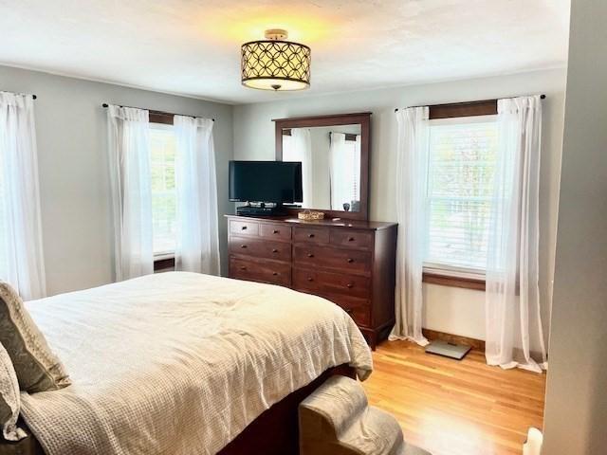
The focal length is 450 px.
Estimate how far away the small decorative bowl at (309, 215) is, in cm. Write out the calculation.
Endpoints: (297, 215), (324, 215)
True size ≈ 26.9 cm
Apparent size = 324 - 297 = 27 px
Depth = focal length × true size / apparent size = 450 × 26.9 / 27 = 448.3 cm
